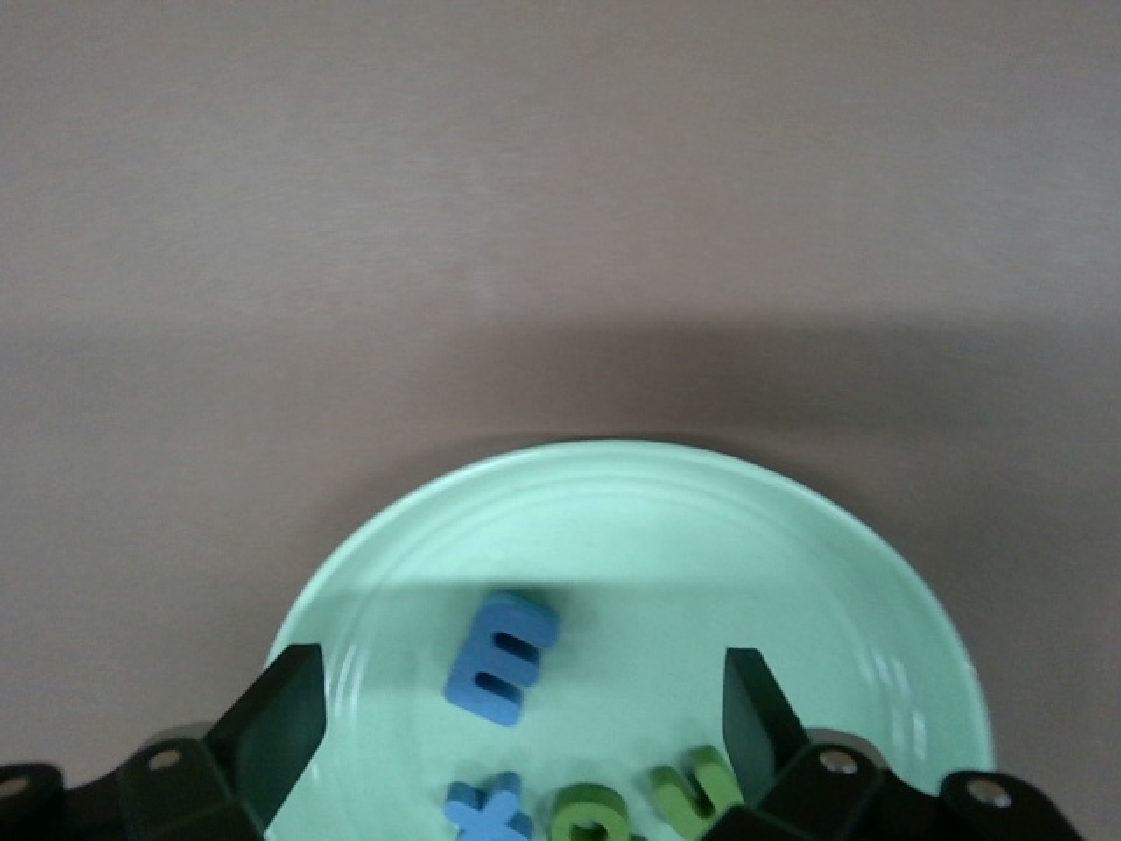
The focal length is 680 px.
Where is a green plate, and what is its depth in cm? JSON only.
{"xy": [671, 552], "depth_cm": 19.2}
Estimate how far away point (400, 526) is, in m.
0.180
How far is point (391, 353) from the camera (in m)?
0.191
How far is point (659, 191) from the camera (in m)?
0.178
